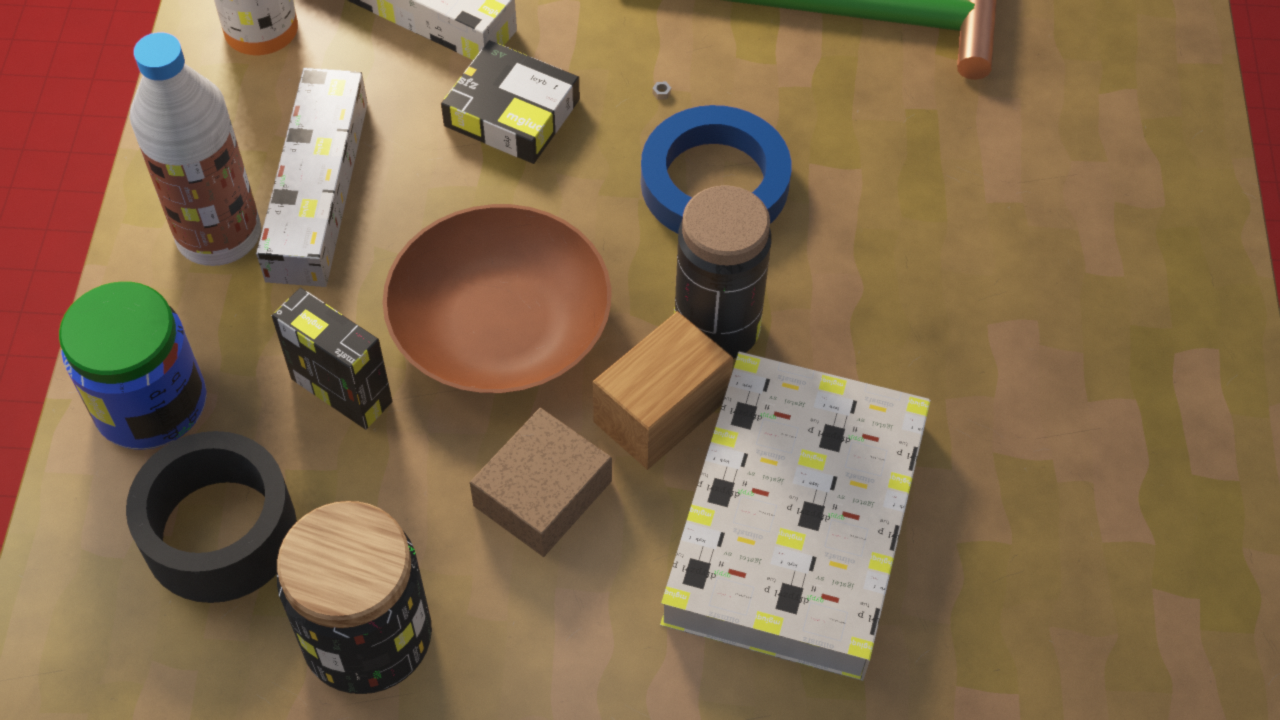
In three-dimensional space, how far apart are the spot at pixel (x=265, y=9) and the jar at (x=354, y=597)?

about 546 mm

Tell me how much more distant the spot at pixel (x=412, y=242) is than the jar at (x=354, y=597).

about 239 mm

Depth reading at the book at (x=797, y=516)?

about 1117 mm

camera to the spot at pixel (x=179, y=488) longer than camera to the spot at pixel (x=265, y=9)? Answer yes or no.

no

